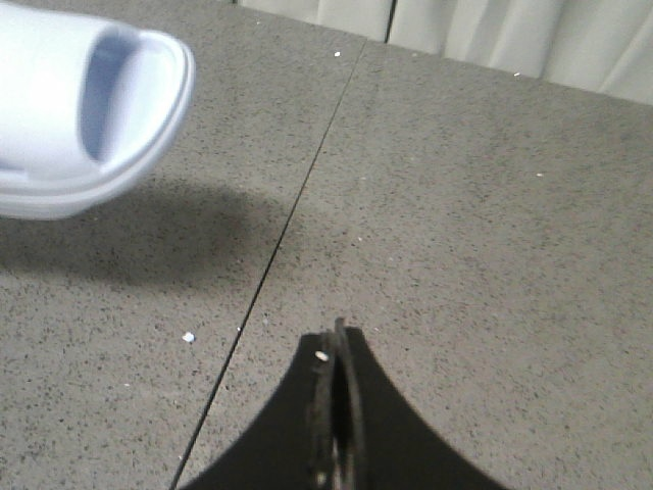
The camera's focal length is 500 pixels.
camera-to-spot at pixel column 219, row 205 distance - 17.3 inches.
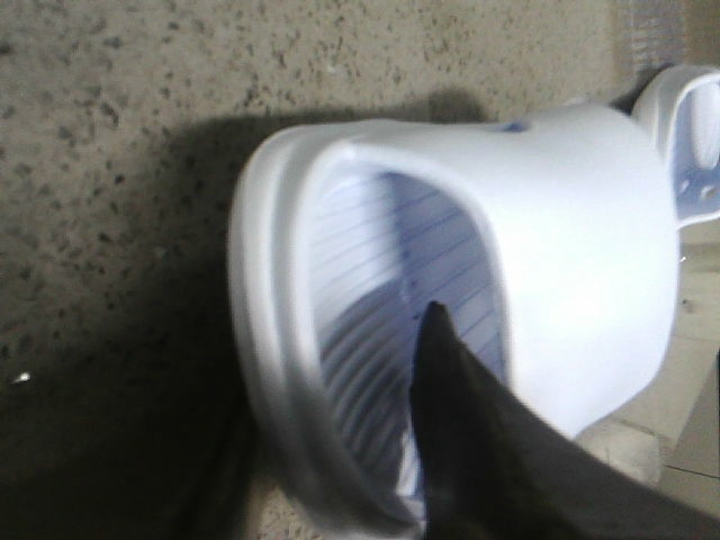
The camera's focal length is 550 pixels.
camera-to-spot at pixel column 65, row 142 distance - 3.8 inches.
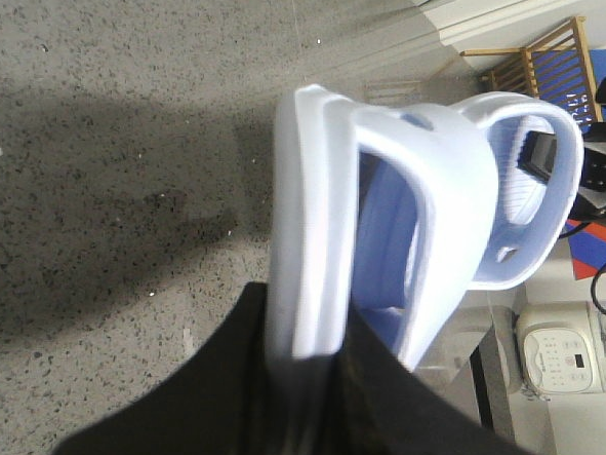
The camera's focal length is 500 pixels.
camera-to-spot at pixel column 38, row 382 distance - 8.6 inches.
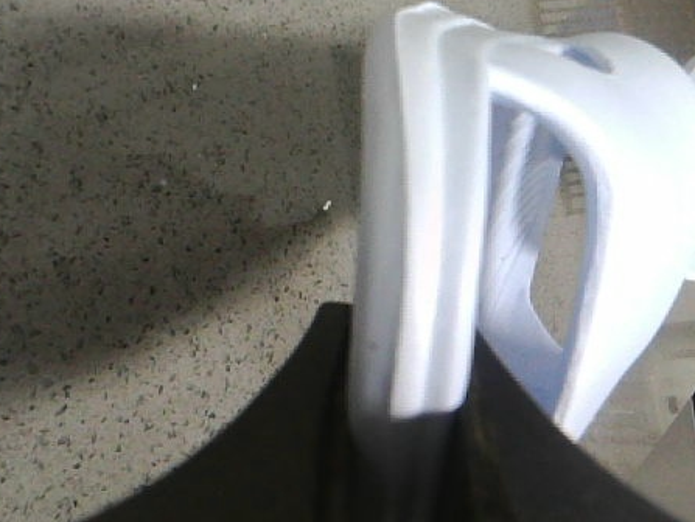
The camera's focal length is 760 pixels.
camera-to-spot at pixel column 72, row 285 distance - 9.5 inches.
